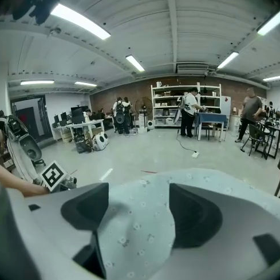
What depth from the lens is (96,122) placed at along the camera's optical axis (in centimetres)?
236.5

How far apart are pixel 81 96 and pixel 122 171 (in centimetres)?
621.8

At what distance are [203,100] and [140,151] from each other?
339.5 cm

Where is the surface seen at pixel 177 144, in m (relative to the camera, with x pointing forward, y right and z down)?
(2.150, 0.966, 0.117)

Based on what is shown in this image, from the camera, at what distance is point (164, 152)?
6.091ft

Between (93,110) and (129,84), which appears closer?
(129,84)

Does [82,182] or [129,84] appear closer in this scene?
[82,182]

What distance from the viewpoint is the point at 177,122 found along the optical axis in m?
3.653

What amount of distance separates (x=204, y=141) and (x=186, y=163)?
134.9cm

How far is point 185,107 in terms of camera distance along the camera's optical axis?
7.421ft

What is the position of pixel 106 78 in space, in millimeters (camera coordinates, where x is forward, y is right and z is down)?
(3921, -1792, -3299)

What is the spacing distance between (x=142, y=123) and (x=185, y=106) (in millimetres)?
2381

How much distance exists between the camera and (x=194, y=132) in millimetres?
2704

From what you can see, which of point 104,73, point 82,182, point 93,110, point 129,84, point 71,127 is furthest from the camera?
point 93,110

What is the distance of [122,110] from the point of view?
3.285m

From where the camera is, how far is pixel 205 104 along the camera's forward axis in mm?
3366

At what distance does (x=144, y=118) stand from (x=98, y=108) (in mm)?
3556

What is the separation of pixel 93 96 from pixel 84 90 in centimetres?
74.3

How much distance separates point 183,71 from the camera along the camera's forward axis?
3.101 m

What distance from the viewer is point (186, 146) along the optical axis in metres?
1.999

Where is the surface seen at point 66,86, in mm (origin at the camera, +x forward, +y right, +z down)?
(3223, -3782, -2808)

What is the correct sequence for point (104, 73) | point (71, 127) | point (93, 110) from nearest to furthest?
point (71, 127)
point (104, 73)
point (93, 110)

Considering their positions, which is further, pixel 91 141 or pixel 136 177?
pixel 91 141
